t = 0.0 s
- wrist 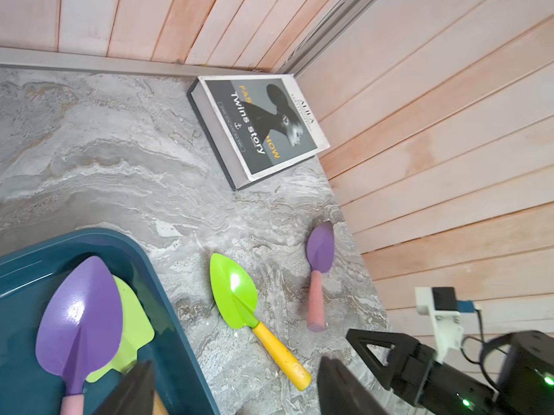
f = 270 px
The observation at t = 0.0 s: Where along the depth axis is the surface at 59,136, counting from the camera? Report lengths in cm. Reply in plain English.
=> About 27.7 centimetres.
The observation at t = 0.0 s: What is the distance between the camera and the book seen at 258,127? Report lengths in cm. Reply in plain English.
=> I'd say 46.3 centimetres.
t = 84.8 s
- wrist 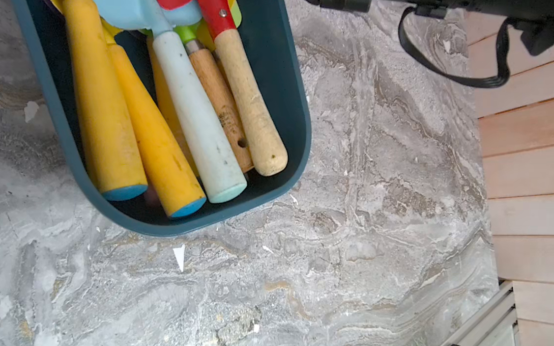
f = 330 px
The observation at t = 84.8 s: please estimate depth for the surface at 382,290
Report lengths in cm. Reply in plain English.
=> Depth: 38.3 centimetres.
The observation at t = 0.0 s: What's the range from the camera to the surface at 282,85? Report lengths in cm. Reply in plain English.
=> 56.5 centimetres from the camera.
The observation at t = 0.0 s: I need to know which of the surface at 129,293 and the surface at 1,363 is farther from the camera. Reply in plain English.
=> The surface at 129,293 sits farther back.
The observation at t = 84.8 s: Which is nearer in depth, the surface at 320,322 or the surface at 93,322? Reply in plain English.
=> The surface at 93,322 is closer.
